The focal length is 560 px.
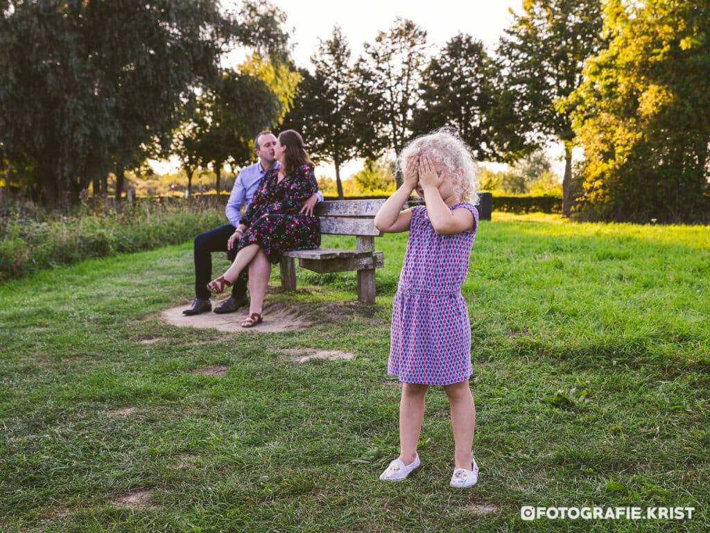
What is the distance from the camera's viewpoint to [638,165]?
54.4 feet

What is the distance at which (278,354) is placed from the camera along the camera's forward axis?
4.30 m

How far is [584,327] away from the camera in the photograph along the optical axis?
414 centimetres

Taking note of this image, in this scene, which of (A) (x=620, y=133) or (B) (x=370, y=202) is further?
(A) (x=620, y=133)

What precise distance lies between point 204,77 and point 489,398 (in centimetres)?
2017

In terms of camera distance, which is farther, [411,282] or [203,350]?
[203,350]

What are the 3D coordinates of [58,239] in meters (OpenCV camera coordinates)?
(-5.46, -0.50, 10.36)

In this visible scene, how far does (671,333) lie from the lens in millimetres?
3848

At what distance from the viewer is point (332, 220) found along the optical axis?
6.08 m

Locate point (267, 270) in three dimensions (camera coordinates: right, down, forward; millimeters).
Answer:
(-883, 42, 5656)

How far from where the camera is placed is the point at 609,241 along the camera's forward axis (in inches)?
356

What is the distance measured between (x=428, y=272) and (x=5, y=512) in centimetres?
193

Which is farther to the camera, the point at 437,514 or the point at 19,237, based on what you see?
the point at 19,237

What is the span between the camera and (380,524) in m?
2.08

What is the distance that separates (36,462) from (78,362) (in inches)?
69.9

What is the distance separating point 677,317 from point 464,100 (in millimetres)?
33808

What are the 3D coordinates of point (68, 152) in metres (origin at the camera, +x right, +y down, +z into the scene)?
(-8.87, -3.54, 17.38)

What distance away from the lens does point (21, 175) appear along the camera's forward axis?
32750mm

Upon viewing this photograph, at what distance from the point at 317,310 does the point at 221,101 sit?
765 inches

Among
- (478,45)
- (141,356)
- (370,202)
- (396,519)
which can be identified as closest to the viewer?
(396,519)

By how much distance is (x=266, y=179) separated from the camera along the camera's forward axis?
5.96 m

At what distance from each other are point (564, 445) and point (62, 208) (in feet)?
54.9

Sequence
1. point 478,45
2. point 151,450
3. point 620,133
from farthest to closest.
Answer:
1. point 478,45
2. point 620,133
3. point 151,450
